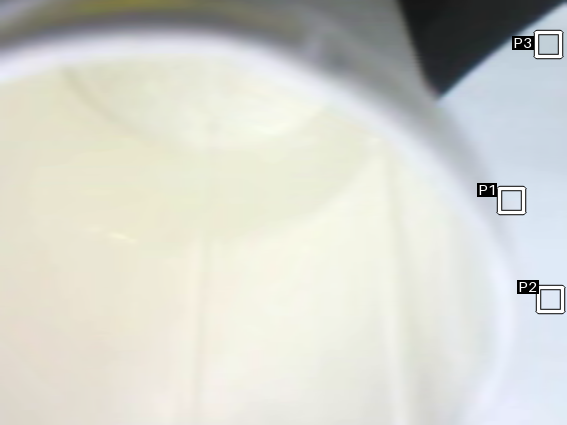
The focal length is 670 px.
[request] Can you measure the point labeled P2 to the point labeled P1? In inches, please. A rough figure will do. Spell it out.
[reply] three inches
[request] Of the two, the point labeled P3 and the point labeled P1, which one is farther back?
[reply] the point labeled P1
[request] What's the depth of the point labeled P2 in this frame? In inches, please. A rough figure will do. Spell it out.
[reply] thirteen inches
